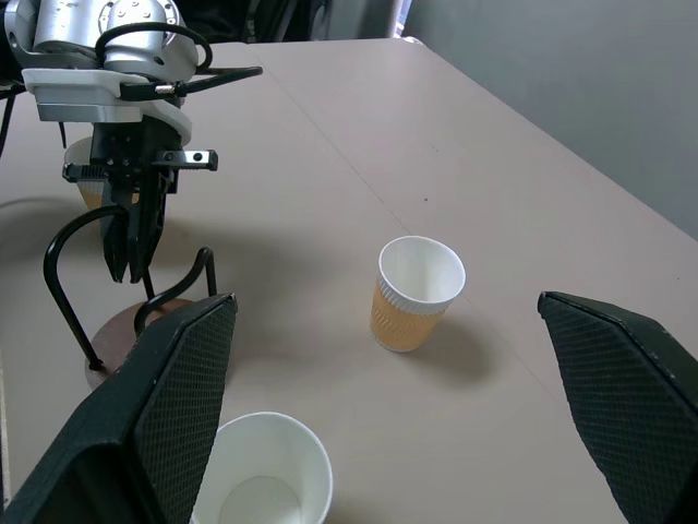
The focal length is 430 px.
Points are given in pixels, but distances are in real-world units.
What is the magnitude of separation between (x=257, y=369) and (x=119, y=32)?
0.254m

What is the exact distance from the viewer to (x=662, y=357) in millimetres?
68

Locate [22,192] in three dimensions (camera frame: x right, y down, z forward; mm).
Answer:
(-326, -71, 432)

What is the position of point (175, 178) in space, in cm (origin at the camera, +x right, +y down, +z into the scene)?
(-12.5, -6.2, 31.9)

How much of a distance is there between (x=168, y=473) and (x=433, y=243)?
324 millimetres

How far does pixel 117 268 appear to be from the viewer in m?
0.290

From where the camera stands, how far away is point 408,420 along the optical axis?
1.123 feet

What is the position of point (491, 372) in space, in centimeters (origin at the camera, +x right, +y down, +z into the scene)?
(13.3, 9.9, 38.5)

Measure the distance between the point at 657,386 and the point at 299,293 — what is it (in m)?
0.355

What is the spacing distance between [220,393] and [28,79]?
24.2 cm

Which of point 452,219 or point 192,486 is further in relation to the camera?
point 452,219

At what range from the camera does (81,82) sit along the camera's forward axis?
0.236 meters

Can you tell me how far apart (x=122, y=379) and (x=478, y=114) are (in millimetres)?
793

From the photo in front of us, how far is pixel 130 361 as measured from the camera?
0.224 ft

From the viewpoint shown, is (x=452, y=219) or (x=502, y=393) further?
(x=452, y=219)

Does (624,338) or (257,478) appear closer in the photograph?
(624,338)

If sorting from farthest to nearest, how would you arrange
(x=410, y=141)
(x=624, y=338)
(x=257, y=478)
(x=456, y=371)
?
(x=410, y=141) → (x=456, y=371) → (x=257, y=478) → (x=624, y=338)

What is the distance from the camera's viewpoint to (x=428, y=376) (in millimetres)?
373

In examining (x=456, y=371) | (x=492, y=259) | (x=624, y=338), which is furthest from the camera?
(x=492, y=259)

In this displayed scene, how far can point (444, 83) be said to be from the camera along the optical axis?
2.685 feet

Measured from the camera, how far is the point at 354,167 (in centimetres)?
56.5

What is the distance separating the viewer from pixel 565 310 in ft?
0.303

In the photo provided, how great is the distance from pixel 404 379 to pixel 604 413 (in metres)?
0.297
